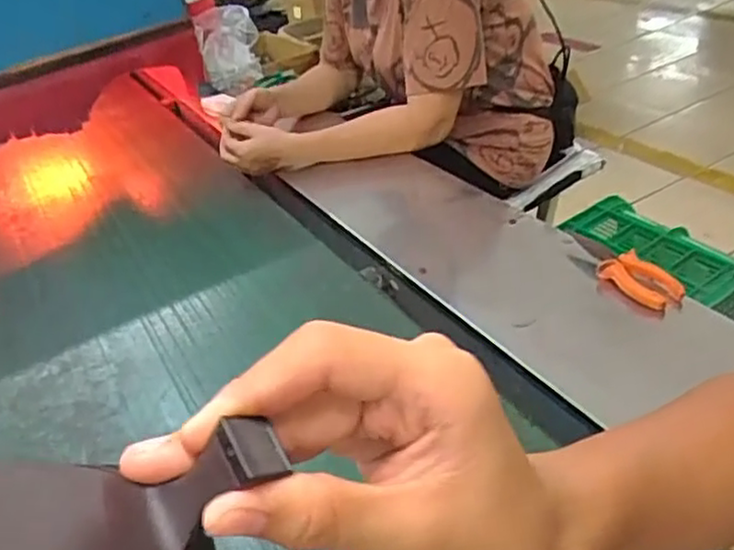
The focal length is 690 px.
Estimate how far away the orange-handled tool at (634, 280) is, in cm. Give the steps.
Opposite edges: (572, 255), (659, 311)
Actual span across the view ≈ 11.6 cm
Span in the image = √((659 − 572)² + (311 − 255)²) = 103 px
Distance from the camera = focal length × actual span ÷ span in the image = 690 × 11.6 ÷ 103 = 77.7 cm
